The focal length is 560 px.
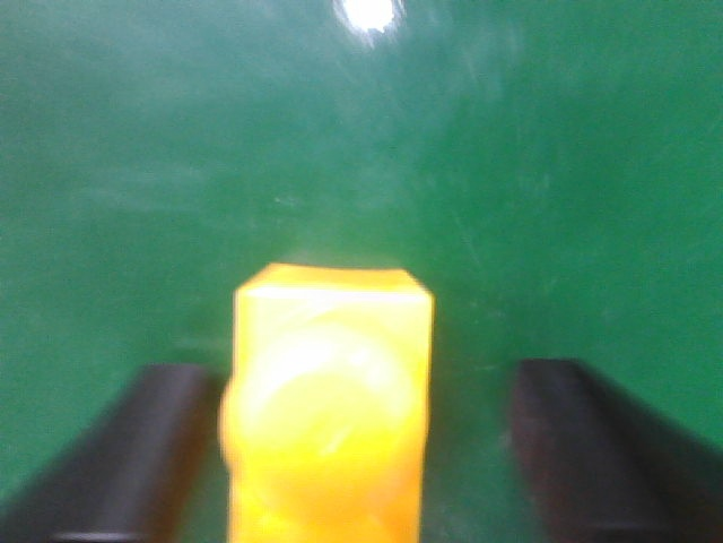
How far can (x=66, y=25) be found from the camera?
127 mm

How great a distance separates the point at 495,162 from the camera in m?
0.131

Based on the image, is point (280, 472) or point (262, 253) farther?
point (262, 253)

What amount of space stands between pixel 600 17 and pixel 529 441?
3.77 inches

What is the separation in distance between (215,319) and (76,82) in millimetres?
62

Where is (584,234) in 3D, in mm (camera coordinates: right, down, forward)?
(53, -4, 133)

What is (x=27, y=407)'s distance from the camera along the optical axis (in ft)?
0.438

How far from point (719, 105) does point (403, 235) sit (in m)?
0.080

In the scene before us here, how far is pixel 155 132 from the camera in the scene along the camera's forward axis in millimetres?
129

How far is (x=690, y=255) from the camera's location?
0.439ft

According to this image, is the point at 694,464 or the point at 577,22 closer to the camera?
the point at 694,464

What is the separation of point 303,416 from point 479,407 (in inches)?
2.34

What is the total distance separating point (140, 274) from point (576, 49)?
11.4 centimetres

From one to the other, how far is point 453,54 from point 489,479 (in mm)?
102

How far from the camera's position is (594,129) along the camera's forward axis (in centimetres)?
13.1

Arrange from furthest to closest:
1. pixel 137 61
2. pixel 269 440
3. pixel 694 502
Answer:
pixel 137 61, pixel 269 440, pixel 694 502

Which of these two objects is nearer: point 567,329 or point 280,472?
point 280,472

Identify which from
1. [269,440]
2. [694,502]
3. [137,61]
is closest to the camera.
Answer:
[694,502]

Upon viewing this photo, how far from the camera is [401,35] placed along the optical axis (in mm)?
128

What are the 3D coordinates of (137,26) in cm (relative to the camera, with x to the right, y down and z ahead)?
(-5.0, -5.1, 12.7)

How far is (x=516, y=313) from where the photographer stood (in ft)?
0.441

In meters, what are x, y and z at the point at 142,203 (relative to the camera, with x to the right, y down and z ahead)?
(-0.050, -0.012, 0.130)

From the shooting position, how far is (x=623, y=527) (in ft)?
0.244
